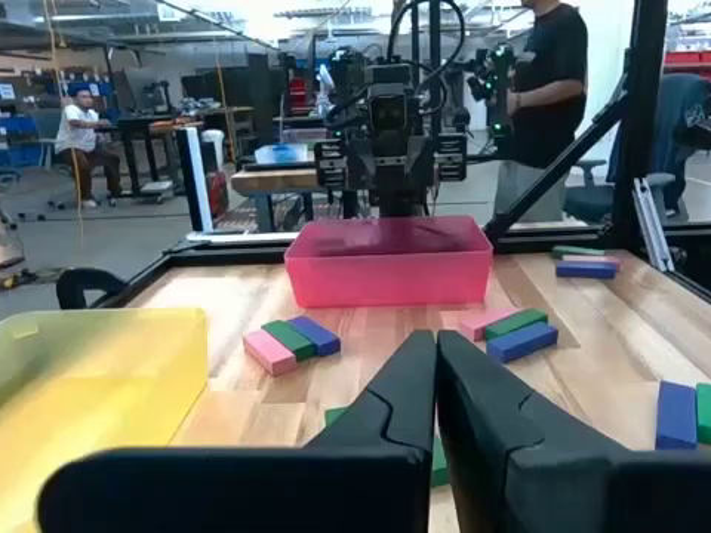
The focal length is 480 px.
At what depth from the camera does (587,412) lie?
372 millimetres

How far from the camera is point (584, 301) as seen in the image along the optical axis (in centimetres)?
56.8

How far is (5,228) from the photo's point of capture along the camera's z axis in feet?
14.041

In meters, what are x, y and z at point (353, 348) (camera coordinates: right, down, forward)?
(-0.001, 0.086, 0.504)

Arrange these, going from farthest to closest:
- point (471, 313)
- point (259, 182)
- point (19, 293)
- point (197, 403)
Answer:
point (19, 293), point (259, 182), point (471, 313), point (197, 403)

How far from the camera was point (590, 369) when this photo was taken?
0.428 metres

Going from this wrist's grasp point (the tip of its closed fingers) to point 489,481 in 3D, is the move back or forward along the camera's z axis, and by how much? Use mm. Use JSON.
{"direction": "back", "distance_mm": 43}

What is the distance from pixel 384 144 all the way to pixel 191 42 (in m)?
4.483

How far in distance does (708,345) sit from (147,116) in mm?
4971

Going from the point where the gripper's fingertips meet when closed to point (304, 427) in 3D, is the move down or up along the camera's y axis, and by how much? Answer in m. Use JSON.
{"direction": "down", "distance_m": 0.110}

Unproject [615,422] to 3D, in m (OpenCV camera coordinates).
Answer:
(0.204, 0.123, 0.358)

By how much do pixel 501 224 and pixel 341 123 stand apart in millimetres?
319

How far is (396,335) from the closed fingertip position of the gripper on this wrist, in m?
0.421

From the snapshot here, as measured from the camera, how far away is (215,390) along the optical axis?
451 mm

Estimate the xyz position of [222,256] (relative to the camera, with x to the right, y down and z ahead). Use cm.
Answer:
(-21.3, -1.6, 80.0)

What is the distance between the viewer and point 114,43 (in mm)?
4496

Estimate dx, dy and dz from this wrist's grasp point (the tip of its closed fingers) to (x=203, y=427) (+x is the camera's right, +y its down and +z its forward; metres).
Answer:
(-0.142, 0.111, 0.292)

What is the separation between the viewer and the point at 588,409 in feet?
1.234

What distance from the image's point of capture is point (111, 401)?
0.449m

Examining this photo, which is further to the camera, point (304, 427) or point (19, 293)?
point (19, 293)

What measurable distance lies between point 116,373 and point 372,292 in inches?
11.20

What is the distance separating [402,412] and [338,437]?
11 millimetres

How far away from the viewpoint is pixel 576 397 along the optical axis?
15.45 inches

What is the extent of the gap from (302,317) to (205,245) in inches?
15.01

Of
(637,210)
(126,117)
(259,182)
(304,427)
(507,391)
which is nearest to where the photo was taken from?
(507,391)

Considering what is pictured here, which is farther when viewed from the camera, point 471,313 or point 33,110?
point 33,110

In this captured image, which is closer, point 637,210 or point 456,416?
point 456,416
